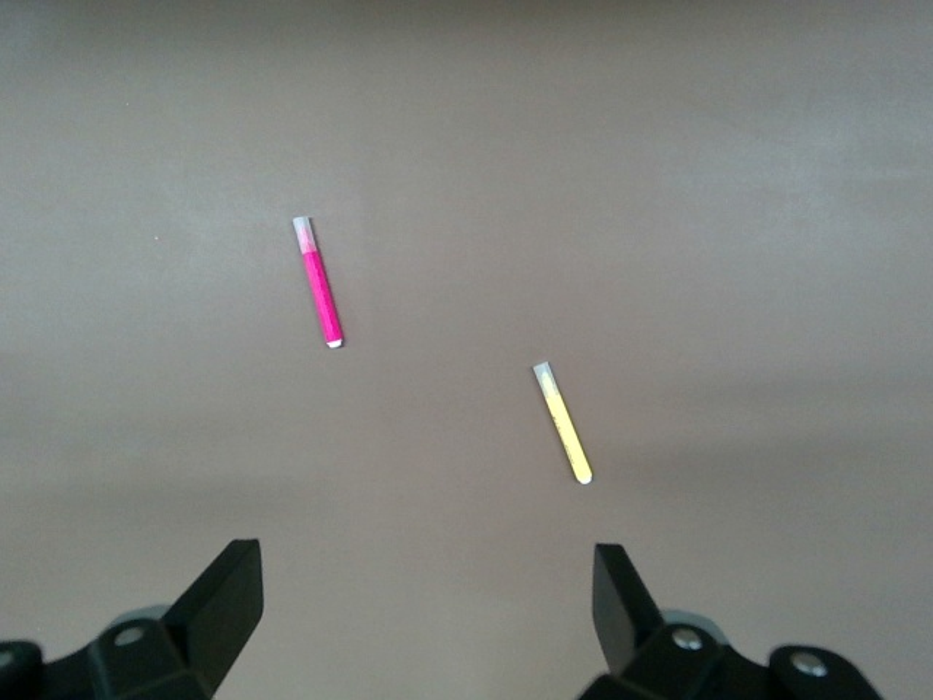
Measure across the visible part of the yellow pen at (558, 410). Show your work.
Actual span ≈ 13.2 cm
Endpoints: (540, 363), (587, 483)
Span in pixels = √((587 − 540)² + (483 − 363)²) = 129 px
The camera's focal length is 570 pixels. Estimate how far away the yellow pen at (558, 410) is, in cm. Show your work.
Distance = focal length × actual span / span in pixels = 570 × 13.2 / 129 = 58.3 cm
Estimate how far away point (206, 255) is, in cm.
56.9
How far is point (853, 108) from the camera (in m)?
0.526
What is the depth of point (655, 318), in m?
0.559
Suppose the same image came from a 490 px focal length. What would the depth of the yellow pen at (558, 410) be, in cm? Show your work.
Distance = focal length × actual span / span in pixels = 490 × 13.2 / 129 = 50.1 cm
